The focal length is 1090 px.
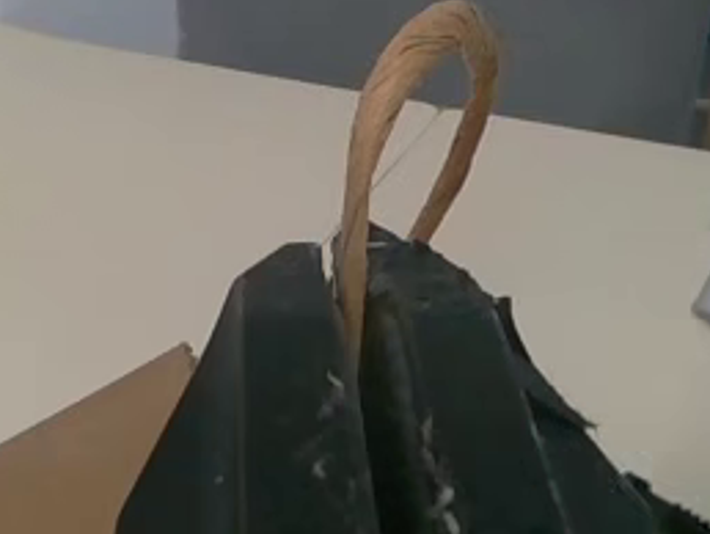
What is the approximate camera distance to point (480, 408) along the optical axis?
2.68 inches

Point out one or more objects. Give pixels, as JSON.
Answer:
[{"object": "twine handle", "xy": [419, 92]}]

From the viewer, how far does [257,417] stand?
0.066 m

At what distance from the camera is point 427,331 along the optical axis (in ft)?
0.245

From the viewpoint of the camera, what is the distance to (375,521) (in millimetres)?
61

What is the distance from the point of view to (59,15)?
2.895 ft

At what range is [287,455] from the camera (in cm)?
6.4

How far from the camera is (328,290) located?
0.079 m
